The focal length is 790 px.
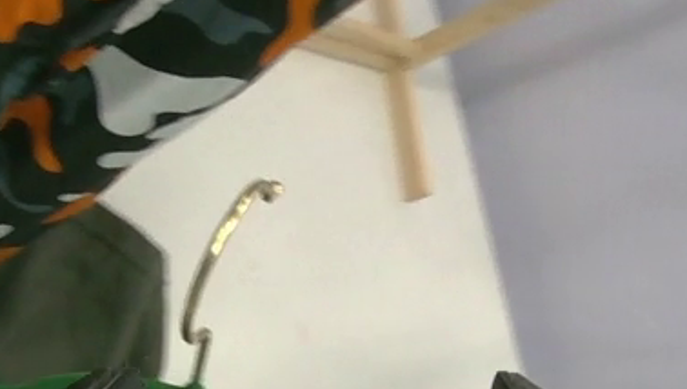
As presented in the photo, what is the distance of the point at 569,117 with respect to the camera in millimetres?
832

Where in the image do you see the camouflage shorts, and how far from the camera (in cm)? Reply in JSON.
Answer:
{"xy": [13, 33], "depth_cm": 18.3}

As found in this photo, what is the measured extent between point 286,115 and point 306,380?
220 mm

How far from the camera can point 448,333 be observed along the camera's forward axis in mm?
740

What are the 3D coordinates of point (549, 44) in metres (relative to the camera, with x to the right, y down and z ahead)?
(0.216, -0.154, 0.851)

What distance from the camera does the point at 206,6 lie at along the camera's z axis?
18.6 centimetres

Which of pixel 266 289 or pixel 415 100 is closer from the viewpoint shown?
pixel 266 289

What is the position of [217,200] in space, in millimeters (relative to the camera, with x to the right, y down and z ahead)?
(-93, 6, 583)

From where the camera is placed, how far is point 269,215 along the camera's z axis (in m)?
0.618

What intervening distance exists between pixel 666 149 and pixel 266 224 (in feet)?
1.317

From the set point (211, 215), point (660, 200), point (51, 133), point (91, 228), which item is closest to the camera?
point (51, 133)

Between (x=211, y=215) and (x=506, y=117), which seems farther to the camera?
(x=506, y=117)

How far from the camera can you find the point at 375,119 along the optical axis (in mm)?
751

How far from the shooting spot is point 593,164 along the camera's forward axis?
81.0cm

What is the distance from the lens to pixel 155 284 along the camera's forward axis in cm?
49.0

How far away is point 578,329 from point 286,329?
362 millimetres

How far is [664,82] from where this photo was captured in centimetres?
76.8

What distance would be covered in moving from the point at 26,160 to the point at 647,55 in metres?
0.685
